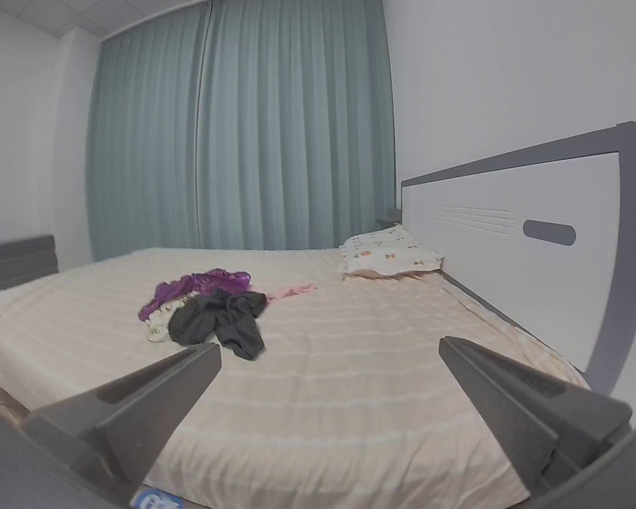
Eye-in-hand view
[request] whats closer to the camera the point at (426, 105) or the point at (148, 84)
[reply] point at (426, 105)
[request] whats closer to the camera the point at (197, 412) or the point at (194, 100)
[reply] point at (197, 412)
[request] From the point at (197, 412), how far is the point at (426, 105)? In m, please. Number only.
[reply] 1.45
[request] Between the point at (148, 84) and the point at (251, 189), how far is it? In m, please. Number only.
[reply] 1.64
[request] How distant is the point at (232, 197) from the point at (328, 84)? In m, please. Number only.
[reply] 1.25
